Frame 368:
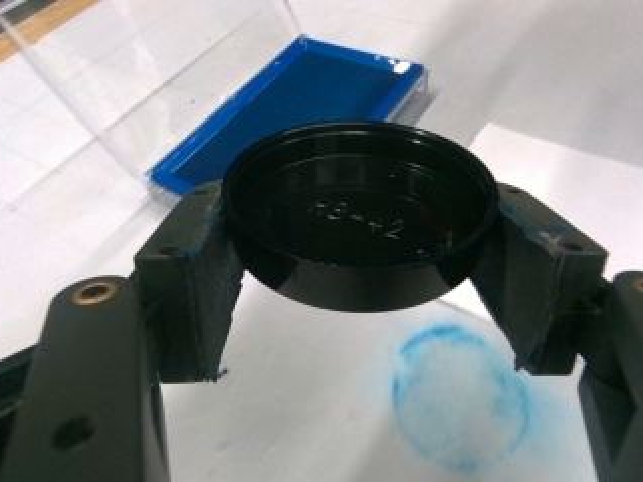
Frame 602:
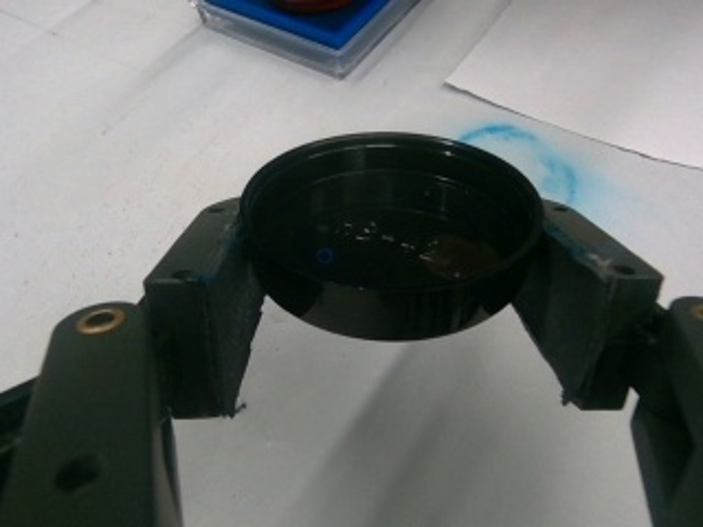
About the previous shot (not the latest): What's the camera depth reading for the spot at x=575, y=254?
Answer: The depth of the spot at x=575, y=254 is 6.3 cm.
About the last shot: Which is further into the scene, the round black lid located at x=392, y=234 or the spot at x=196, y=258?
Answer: When the round black lid located at x=392, y=234 and the spot at x=196, y=258 are compared by camera distance, the farther is the round black lid located at x=392, y=234.
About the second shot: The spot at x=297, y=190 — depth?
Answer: The depth of the spot at x=297, y=190 is 9.5 cm.
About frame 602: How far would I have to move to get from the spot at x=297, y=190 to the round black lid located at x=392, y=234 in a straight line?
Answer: distance from the spot at x=297, y=190 to the round black lid located at x=392, y=234 is roughly 2.1 cm
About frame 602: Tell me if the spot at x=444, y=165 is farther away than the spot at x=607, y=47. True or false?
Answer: false
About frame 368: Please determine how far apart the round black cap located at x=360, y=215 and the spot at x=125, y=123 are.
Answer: In the real scene, the round black cap located at x=360, y=215 and the spot at x=125, y=123 are separated by 22.9 cm, point to point.
